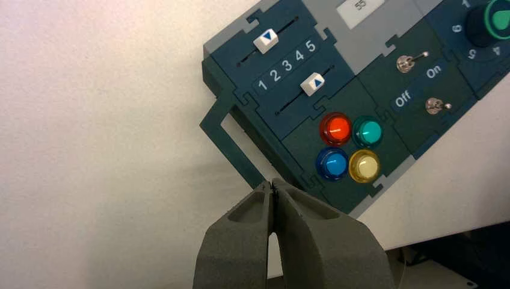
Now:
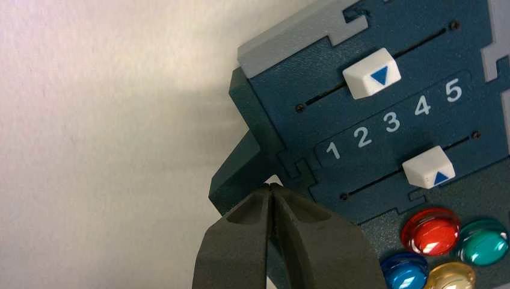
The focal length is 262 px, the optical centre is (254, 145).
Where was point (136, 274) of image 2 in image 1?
[143, 198]
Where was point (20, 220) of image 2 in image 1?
[56, 142]
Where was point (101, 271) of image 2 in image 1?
[112, 195]
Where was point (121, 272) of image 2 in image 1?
[130, 197]
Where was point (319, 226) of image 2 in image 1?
on the gripper
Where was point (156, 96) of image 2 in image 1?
[174, 45]
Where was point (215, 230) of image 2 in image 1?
on the gripper
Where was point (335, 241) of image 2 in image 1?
on the gripper
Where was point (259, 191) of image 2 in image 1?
on the gripper
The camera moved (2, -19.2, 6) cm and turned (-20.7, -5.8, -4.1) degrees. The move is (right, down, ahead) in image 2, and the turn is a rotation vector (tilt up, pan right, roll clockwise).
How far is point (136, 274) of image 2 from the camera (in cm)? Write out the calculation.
Match in image 1: (143, 198)
Lens distortion: small
Without the rotation = (143, 198) rotated by (20.7, 5.8, 4.1) degrees = (173, 95)
Shift in y = 95 − 274 = -179 px
Pixels from centre = 95 − 145 = -50 px
Depth = (focal length × move down − pixels from centre × move ahead) ÷ shift = (262 × (-19.2) − (-50) × 6) ÷ (-179) = (-5030.4 − (-300)) ÷ (-179) = -4730.4 ÷ (-179) = 26.4 cm
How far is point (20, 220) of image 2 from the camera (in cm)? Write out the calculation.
Match in image 1: (56, 142)
Lens distortion: small
Without the rotation = (56, 142) rotated by (20.7, 5.8, 4.1) degrees = (85, 32)
Shift in y = 32 − 220 = -188 px
Pixels from centre = 32 − 145 = -113 px
Depth = (focal length × move down − pixels from centre × move ahead) ÷ shift = (262 × (-19.2) − (-113) × 6) ÷ (-188) = (-5030.4 − (-678)) ÷ (-188) = -4352.4 ÷ (-188) = 23.2 cm
